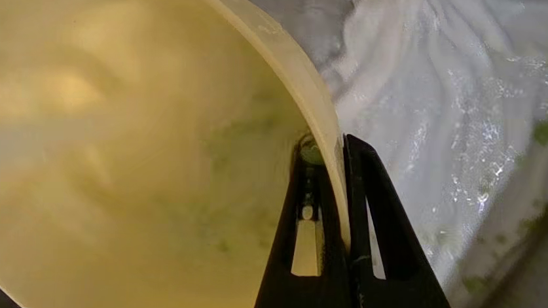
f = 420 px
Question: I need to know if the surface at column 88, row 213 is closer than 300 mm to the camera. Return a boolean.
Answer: True

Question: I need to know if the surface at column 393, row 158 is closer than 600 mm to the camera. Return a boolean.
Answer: True

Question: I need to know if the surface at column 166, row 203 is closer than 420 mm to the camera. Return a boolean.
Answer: True

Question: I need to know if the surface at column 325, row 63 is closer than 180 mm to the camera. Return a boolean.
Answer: False

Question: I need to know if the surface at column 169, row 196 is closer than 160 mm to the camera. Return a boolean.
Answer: False

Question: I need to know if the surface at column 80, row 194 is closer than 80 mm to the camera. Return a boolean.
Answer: False

